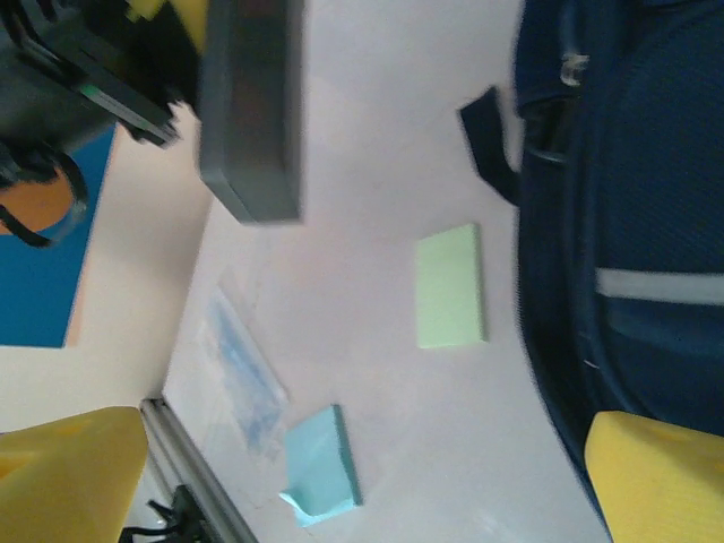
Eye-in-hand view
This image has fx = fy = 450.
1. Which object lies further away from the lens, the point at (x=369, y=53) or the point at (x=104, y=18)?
The point at (x=369, y=53) sits farther back.
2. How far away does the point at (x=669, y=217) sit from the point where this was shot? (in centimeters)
Approximately 15.1 cm.
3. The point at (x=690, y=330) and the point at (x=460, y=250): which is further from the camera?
Farther: the point at (x=460, y=250)
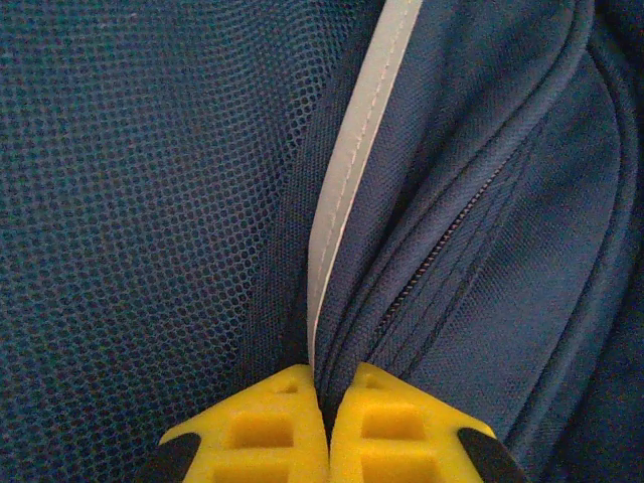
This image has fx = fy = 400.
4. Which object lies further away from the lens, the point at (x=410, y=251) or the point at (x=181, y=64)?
The point at (x=181, y=64) sits farther back.
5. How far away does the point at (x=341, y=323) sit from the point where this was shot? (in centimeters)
Approximately 8.6 cm.
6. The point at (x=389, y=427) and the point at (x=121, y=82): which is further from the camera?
Farther: the point at (x=121, y=82)
